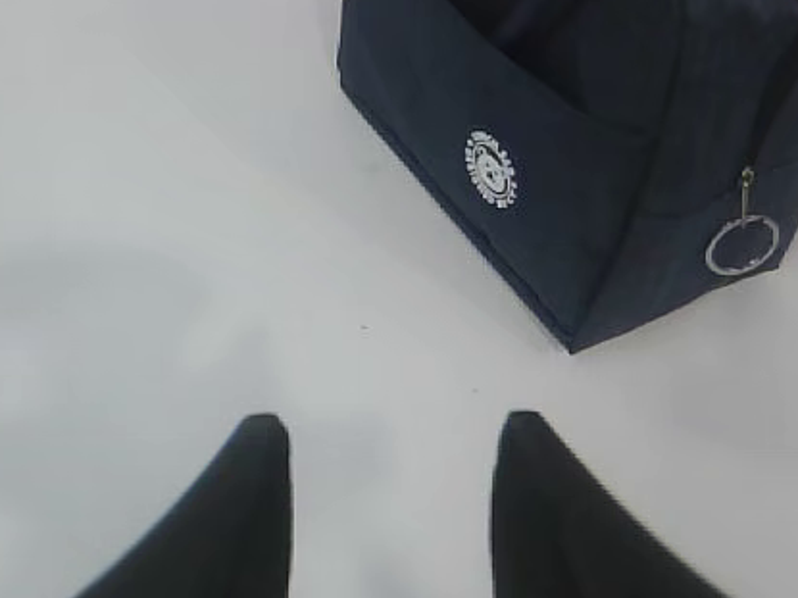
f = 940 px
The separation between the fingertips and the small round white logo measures 27.7 centimeters.
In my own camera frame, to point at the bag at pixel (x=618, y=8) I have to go up.
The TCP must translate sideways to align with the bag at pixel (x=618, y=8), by 7.4 centimeters to the right.
